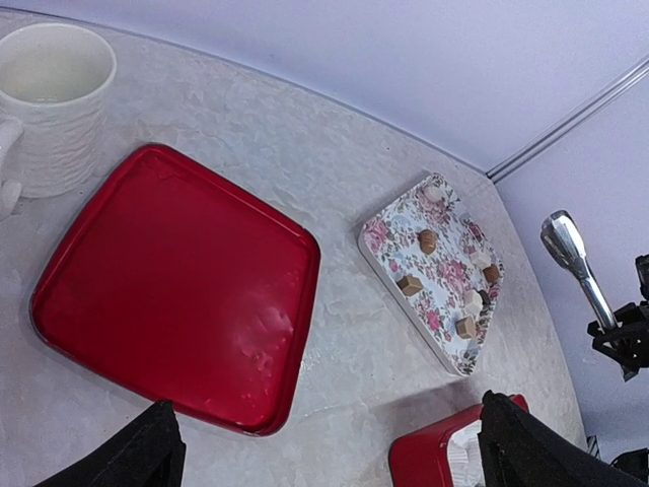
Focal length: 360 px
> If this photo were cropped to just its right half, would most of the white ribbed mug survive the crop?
no
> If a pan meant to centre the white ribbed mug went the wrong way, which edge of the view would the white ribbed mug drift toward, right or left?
left
